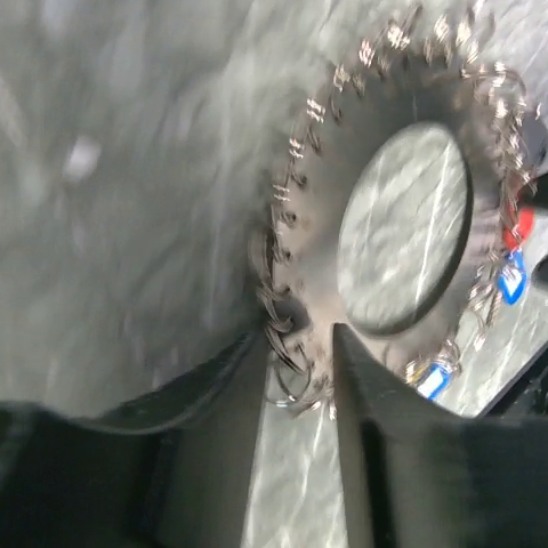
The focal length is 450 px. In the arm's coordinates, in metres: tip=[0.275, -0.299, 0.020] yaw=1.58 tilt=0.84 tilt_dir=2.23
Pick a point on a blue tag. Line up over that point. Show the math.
Blue tag: at (513, 280)
Spot straight below the gripper: (281, 320)
Offset right in the picture ≈ 0.172 m
Offset up in the picture ≈ -0.034 m, after correcting for the viewing angle (in raw pixels, the point is above the landing spot)
Picture right, in the arm's axes = (cos(yaw), sin(yaw)) = (cos(1.58), sin(1.58)) = (-0.009, 1.000)
Picture up, in the arm's axes = (-sin(yaw), cos(yaw)) = (-1.000, -0.009)
Move = offset right × picture right + offset up × picture up = 0.172 × (-0.009, 1.000) + (-0.034) × (-1.000, -0.009) = (0.032, 0.172) m
Goal = tip + move = (0.275, -0.299) + (0.032, 0.172) = (0.307, -0.127) m
Distance to move = √(0.032² + 0.172²) = 0.175 m
Lined up before the move (within 0.02 m)? 0.175 ≥ 0.02, so no
